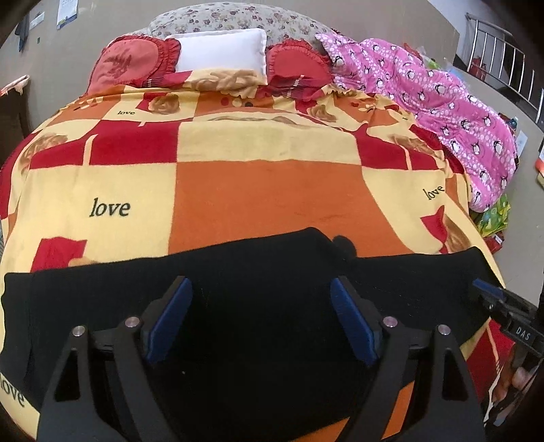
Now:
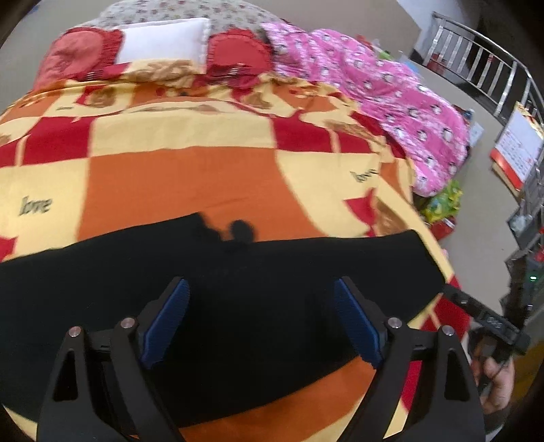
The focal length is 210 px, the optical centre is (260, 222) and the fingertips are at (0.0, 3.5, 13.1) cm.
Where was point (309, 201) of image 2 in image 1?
[393, 219]
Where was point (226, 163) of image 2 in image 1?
[322, 178]
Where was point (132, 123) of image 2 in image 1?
[223, 130]
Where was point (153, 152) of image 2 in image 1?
[250, 162]
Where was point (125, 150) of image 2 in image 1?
[218, 158]
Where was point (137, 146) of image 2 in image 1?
[232, 154]
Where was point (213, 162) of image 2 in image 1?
[308, 177]
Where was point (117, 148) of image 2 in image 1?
[208, 154]
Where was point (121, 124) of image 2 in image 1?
[210, 131]
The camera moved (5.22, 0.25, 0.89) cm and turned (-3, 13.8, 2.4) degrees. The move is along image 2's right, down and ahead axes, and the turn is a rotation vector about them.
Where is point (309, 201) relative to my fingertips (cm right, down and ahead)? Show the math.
Same point in image 1: (393, 219)
Lens distortion: too large to triangulate
Depth by eye ≈ 26.3 cm
Right of the camera = (x - centre x) × depth / focal length = (309 - 260) × 26.3 / 210 = 6.1 cm
Down from the camera = (y - centre y) × depth / focal length = (201 - 222) × 26.3 / 210 = -2.6 cm
Offset = (right, down, depth) - fingertips = (6.1, -2.6, 26.3) - (0.0, 3.5, 13.1) = (6.1, -6.1, 13.2) cm
Between the fingers? no
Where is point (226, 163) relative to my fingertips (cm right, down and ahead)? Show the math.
Same point in image 1: (322, 178)
Lens distortion: too large to triangulate
Depth by eye ≈ 24.0 cm
Right of the camera ≈ -4.0 cm
Down from the camera ≈ -7.1 cm
Offset = (right, down, depth) - fingertips = (-4.0, -7.1, 24.0) - (0.0, 3.5, 13.1) = (-4.0, -10.6, 10.9) cm
Between the fingers? no
